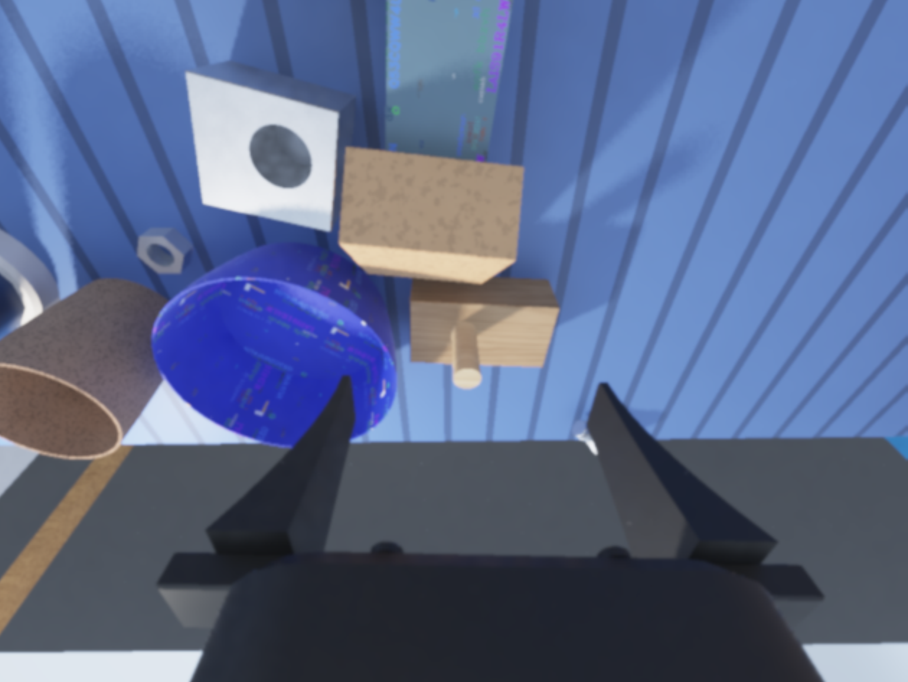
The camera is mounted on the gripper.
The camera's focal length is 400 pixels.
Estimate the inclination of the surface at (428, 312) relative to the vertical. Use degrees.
~90 deg
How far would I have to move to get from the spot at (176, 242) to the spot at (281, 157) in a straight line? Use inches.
~4 inches
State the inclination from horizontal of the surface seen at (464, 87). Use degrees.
~0 deg
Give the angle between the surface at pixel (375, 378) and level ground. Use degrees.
~78 deg
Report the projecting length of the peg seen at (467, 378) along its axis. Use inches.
~2 inches
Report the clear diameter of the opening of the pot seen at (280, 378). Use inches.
~6 inches
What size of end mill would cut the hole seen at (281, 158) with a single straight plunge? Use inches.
~1 inch
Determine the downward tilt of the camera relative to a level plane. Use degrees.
~50 deg
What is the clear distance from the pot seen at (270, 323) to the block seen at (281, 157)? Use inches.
~1 inch
